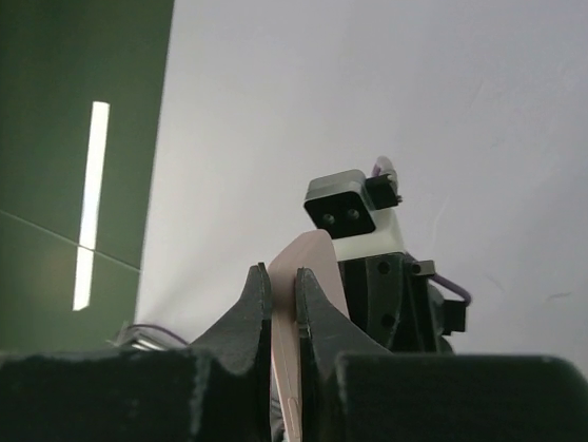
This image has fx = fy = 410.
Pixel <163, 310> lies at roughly 95.4 centimeters from the camera.
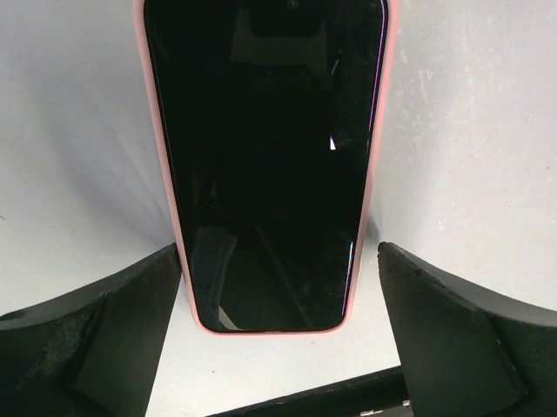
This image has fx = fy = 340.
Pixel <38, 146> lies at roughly 12.1 centimeters from the camera.
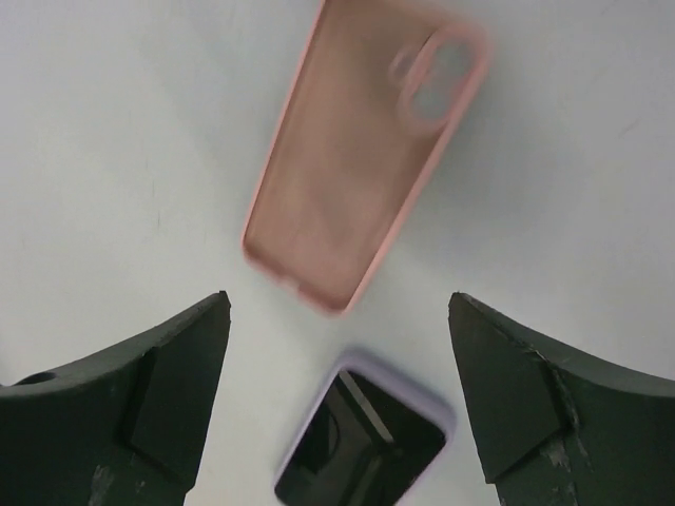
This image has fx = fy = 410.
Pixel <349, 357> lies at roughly 24.0 centimeters from the camera.
